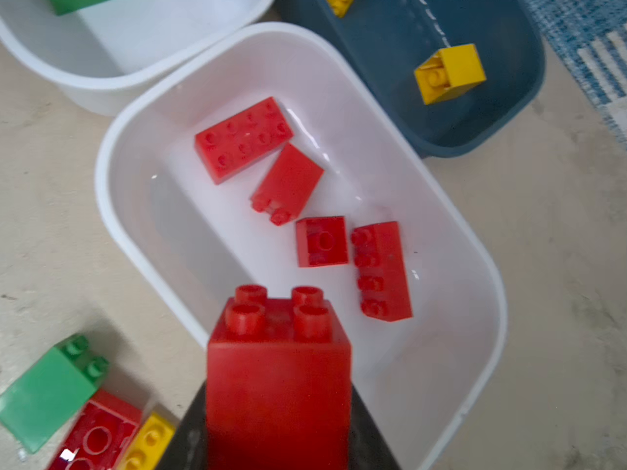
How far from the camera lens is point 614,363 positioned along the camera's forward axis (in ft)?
1.234

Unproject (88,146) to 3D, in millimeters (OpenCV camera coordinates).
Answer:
(-152, -56, 204)

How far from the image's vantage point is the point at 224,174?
216 mm

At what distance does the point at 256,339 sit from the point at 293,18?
232 millimetres

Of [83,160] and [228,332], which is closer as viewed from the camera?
[228,332]

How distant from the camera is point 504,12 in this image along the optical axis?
27.5 centimetres

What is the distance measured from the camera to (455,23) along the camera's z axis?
0.995ft

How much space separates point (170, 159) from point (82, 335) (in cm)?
11.7

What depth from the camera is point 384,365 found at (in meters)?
0.269

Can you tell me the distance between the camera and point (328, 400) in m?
0.078

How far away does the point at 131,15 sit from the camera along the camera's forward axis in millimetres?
217

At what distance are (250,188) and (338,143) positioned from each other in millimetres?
74

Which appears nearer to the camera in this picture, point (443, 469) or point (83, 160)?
point (83, 160)

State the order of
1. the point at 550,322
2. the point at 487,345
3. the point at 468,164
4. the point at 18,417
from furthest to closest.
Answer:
the point at 550,322, the point at 468,164, the point at 487,345, the point at 18,417

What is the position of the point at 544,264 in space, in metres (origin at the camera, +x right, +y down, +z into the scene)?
(0.218, 0.025, 0.348)

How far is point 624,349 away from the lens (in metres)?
0.384

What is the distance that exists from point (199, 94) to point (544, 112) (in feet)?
1.167

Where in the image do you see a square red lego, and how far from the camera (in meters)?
(277, 371), 0.076 meters
